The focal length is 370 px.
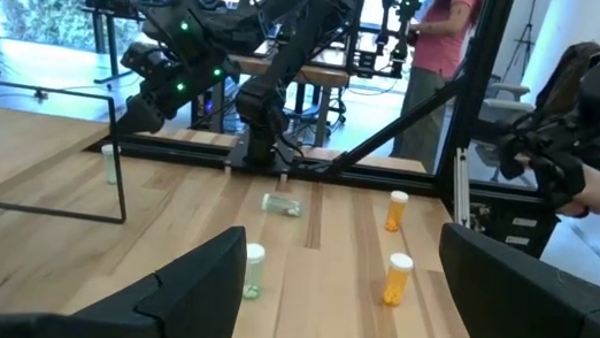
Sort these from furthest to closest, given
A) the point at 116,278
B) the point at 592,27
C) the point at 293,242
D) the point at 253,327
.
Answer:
1. the point at 592,27
2. the point at 293,242
3. the point at 116,278
4. the point at 253,327

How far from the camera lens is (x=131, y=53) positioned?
53.6 cm

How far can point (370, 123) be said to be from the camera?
362.1 centimetres

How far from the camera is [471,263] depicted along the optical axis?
0.285 ft

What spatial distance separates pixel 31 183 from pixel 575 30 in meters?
4.56

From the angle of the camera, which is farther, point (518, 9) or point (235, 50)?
point (518, 9)

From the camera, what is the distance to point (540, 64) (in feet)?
12.52

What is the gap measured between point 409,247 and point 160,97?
1.437 feet

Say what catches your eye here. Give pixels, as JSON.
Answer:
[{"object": "person", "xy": [451, 36]}]

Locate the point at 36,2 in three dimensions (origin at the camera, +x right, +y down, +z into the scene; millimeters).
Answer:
(-2819, -1775, 4053)

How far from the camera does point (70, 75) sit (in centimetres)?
377.8

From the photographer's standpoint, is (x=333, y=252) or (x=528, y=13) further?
(x=528, y=13)

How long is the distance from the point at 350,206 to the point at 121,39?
4.32 m

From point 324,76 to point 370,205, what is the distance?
1419 mm

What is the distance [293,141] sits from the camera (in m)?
0.83

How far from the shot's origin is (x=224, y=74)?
1.876 feet

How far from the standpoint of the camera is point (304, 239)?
0.55 m

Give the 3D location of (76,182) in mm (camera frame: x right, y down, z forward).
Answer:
(-372, 22, 624)
